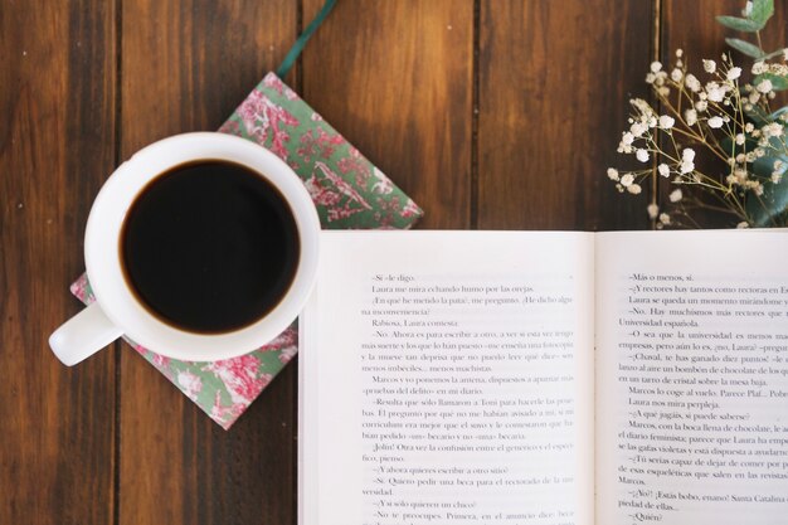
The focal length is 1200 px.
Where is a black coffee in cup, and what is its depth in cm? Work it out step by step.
Position in the image: (209, 247)
Edge pixels: (121, 252), (297, 242)
Size in pixels = √((297 − 121)² + (252 − 242)²) = 176 px
Actual size ≈ 7.8 cm
Depth = focal length × actual size ÷ size in pixels = 1200 × 7.8 ÷ 176 = 53.2 cm
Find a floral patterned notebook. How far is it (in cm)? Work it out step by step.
Position in the image: (335, 209)
Edge pixels: (207, 413), (332, 129)
Size in pixels = √((332 − 207)² + (413 − 129)²) = 310 px
Actual size ≈ 14.4 cm
Depth = focal length × actual size ÷ size in pixels = 1200 × 14.4 ÷ 310 = 55.7 cm
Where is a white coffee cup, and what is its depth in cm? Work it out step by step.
Position in the image: (112, 278)
Edge pixels: (54, 351), (291, 170)
Size in pixels = √((291 − 54)² + (351 − 170)²) = 298 px
Actual size ≈ 12.7 cm
Depth = focal length × actual size ÷ size in pixels = 1200 × 12.7 ÷ 298 = 51.1 cm
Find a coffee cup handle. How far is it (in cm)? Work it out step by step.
Position in the image: (83, 335)
Edge pixels: (54, 353), (108, 320)
Size in pixels = √((108 − 54)² + (353 − 320)²) = 63 px
Actual size ≈ 2.6 cm
Depth = focal length × actual size ÷ size in pixels = 1200 × 2.6 ÷ 63 = 49.5 cm
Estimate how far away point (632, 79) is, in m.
0.572
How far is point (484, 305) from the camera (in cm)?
54.1
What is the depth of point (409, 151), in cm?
56.8
